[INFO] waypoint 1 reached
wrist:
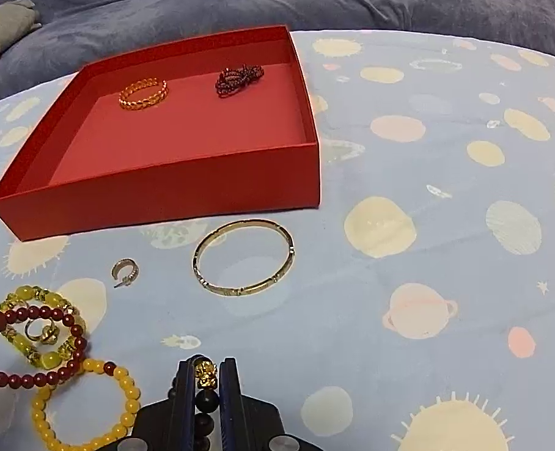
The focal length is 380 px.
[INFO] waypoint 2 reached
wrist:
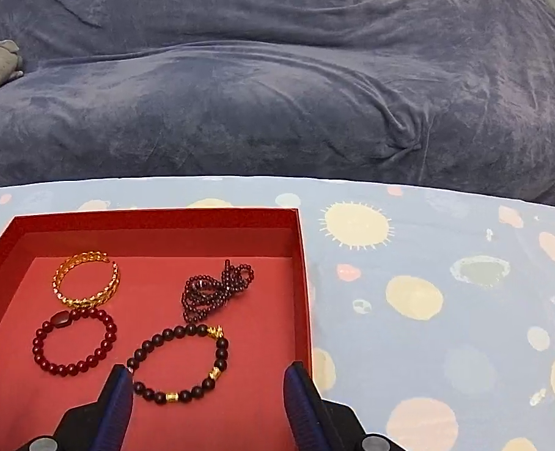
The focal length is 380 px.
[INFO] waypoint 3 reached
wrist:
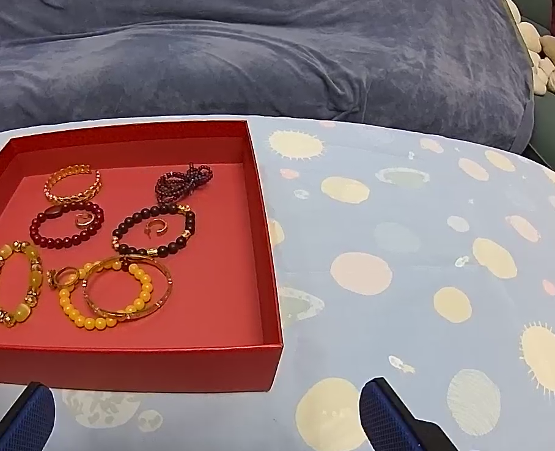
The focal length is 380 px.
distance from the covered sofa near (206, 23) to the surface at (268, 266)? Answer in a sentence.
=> It's about 1.02 metres.
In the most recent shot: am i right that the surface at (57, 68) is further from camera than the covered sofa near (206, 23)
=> no
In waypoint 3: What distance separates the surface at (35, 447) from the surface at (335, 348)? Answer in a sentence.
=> I'd say 0.19 metres.
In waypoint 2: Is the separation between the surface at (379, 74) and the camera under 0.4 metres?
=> no
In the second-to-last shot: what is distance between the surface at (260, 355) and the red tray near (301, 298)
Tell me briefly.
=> roughly 0.05 metres
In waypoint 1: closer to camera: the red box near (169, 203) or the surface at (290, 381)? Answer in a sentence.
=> I'd say the surface at (290, 381).
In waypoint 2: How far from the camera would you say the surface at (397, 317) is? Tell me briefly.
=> 0.26 metres, roughly.
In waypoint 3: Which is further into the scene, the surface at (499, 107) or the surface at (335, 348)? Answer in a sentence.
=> The surface at (499, 107) is farther.
